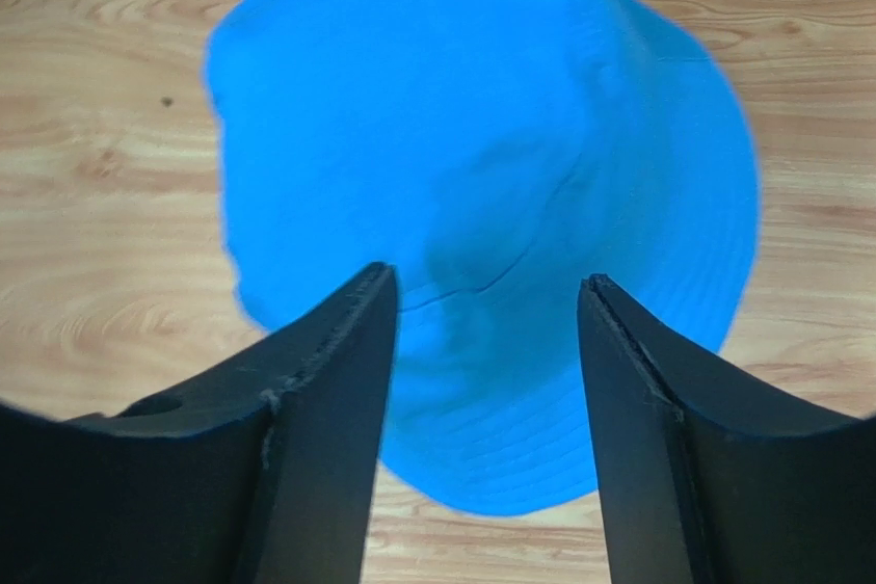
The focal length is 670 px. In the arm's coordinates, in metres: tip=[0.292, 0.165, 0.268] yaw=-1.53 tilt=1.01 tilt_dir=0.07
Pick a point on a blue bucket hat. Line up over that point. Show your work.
Blue bucket hat: at (486, 194)
Where the gripper would land: (490, 286)
Error right in the picture ≈ -0.001 m
Error up in the picture ≈ 0.024 m
Picture right, in the arm's axes = (cos(yaw), sin(yaw)) = (cos(-1.53), sin(-1.53)) = (0.041, -0.999)
Picture up, in the arm's axes = (-sin(yaw), cos(yaw)) = (0.999, 0.041)
Move = error right * picture right + error up * picture up = -0.001 * (0.041, -0.999) + 0.024 * (0.999, 0.041) = (0.024, 0.002) m
New position = tip + move = (0.292, 0.165) + (0.024, 0.002) = (0.316, 0.167) m
Distance to move = sqrt(0.024^2 + 0.002^2) = 0.024 m
Already lined up (within 0.02 m)? 0.024 >= 0.02, so no
